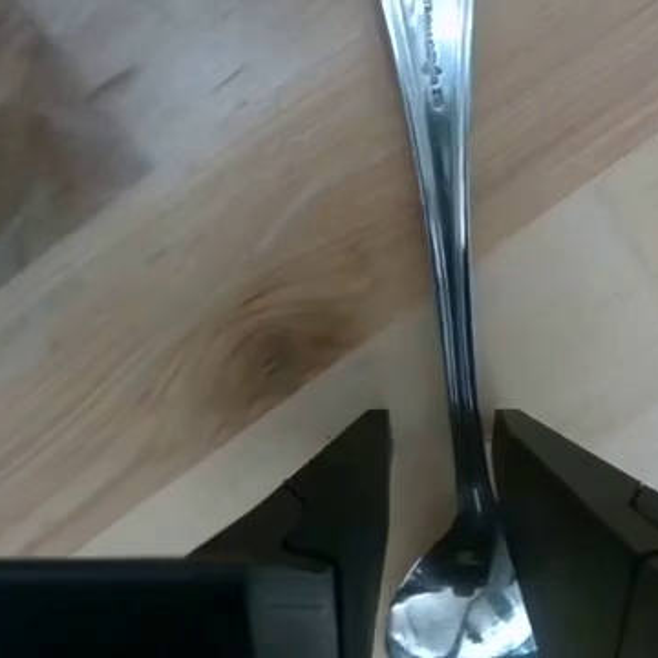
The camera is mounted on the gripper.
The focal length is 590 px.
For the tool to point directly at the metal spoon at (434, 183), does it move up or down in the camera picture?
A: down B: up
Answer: B
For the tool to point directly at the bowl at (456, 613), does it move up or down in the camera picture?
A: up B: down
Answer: B
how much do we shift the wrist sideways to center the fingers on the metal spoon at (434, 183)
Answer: 0.3 cm to the left.
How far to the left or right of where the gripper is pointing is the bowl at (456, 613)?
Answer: 0.2 cm to the right.
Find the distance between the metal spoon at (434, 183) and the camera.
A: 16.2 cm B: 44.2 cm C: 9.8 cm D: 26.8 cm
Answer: C
